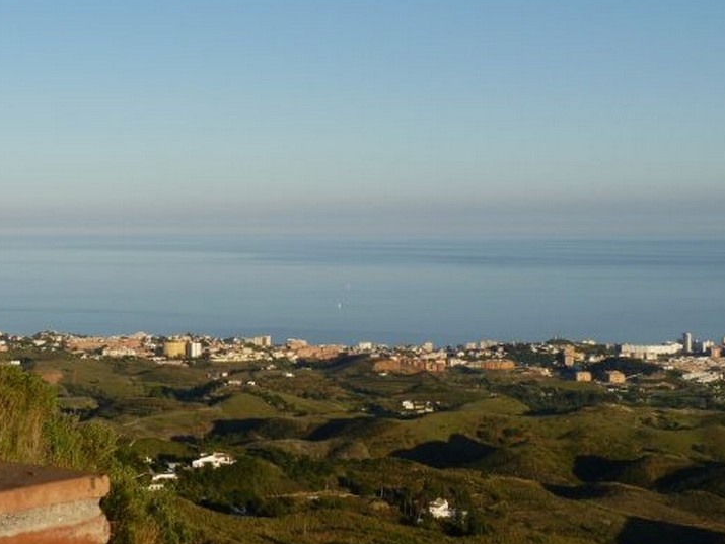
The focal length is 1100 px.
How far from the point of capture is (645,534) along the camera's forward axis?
4433 cm

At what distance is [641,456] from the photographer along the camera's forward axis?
65965 millimetres

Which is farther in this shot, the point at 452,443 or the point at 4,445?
the point at 452,443

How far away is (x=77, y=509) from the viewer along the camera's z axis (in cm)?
270

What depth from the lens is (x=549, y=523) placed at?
142ft

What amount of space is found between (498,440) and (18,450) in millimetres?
66957

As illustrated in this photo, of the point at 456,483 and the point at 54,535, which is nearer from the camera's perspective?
the point at 54,535

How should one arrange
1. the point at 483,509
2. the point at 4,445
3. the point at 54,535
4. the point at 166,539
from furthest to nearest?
the point at 483,509 > the point at 166,539 > the point at 4,445 > the point at 54,535

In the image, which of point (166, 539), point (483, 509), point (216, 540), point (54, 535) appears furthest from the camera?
point (483, 509)

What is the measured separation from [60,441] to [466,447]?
205 feet

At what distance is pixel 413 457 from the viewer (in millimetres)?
66994

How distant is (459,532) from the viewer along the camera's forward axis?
37.2m

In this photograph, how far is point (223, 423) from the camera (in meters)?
72.2

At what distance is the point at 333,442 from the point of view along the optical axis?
6383cm

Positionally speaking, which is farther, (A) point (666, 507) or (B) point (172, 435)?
(B) point (172, 435)

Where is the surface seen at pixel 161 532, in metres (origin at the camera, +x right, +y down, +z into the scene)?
(-1.64, 2.12, 8.93)

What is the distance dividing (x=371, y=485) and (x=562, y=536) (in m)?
11.7

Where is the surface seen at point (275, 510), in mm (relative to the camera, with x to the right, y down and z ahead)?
(-2974, 8125, 37470)

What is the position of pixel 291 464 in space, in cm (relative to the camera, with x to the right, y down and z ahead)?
(-335, 908, 5186)

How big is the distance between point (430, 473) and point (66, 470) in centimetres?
4969

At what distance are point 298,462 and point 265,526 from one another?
65.0 feet

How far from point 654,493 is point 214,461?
21333 mm

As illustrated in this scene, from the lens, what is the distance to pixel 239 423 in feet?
238
